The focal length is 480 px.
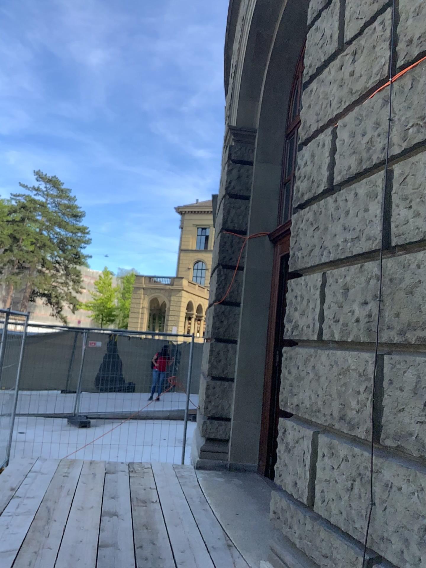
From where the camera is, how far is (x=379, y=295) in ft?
8.28

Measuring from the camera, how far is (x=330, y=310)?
2.96m

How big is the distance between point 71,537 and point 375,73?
3944 mm

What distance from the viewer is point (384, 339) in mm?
2443

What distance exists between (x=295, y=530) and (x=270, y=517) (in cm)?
39

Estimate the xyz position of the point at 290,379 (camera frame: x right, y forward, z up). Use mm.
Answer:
(553, 3352, -716)

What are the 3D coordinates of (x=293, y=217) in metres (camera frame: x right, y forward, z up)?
(0.61, 3.60, 0.46)

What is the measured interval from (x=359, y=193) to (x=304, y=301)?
2.79 feet

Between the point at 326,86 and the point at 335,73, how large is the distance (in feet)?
0.38

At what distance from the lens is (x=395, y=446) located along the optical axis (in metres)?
2.27

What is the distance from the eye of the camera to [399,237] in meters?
2.44

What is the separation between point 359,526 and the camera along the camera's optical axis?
2.43 meters

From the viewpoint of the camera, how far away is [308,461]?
2.96m

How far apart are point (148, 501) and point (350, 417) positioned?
109 inches

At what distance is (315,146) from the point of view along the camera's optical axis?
3465mm

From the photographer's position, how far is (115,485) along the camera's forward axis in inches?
196

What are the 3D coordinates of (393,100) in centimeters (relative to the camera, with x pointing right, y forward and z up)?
(100, 264, 99)
